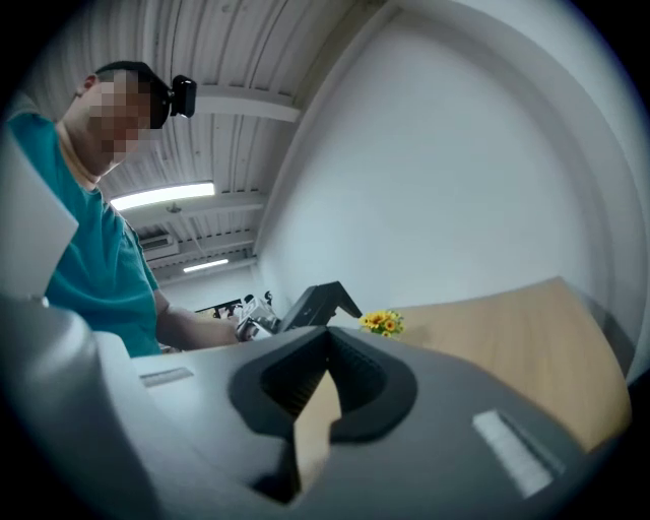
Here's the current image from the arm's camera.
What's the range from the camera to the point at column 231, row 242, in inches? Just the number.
128.4
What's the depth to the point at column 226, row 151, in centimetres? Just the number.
135.0
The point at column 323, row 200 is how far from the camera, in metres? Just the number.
1.245
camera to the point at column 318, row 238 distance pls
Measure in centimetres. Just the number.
142.9
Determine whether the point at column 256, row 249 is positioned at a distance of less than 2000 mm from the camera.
No
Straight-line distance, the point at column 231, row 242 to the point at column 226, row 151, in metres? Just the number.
2.366
